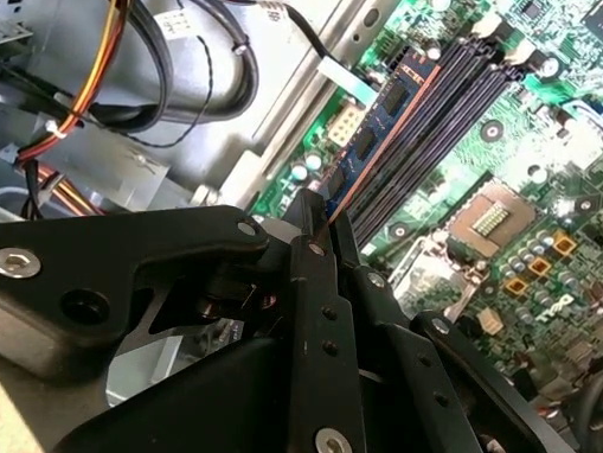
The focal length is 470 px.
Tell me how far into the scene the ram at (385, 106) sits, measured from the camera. The depth is 15.4 cm.
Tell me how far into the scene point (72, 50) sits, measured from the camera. The depth is 24.7 cm.
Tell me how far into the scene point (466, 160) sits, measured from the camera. The depth is 25.8 cm.
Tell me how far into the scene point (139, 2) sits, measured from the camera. The depth is 20.5 cm.
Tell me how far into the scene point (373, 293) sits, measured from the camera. The depth is 11.8 cm.
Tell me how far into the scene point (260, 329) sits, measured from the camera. The depth is 10.7 cm.
